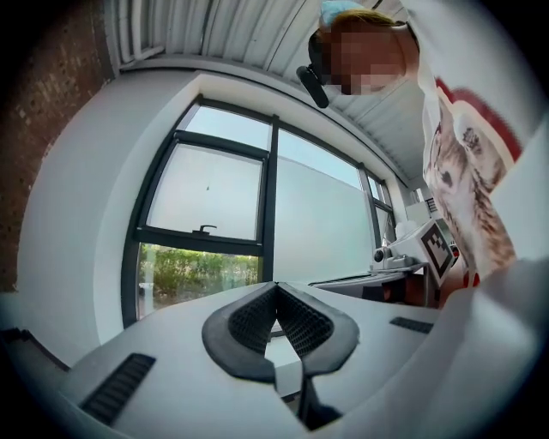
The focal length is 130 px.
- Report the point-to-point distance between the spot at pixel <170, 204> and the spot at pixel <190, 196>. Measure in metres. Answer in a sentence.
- The distance is about 0.162 m.
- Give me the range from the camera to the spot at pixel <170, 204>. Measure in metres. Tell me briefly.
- Depth: 0.776 m.
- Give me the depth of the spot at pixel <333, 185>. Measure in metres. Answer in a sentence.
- I'd say 1.589 m.
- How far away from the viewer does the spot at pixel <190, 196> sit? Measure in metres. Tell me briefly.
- Looks like 0.852 m.
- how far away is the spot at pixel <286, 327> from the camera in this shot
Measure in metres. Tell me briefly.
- Around 0.087 m.
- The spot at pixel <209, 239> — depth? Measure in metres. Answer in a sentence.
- The camera is 0.816 m from the spot at pixel <209, 239>.
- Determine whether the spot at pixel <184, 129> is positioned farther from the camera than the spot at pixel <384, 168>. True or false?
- false
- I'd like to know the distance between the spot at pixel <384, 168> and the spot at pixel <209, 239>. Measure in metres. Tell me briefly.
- About 3.141 m, straight-line.
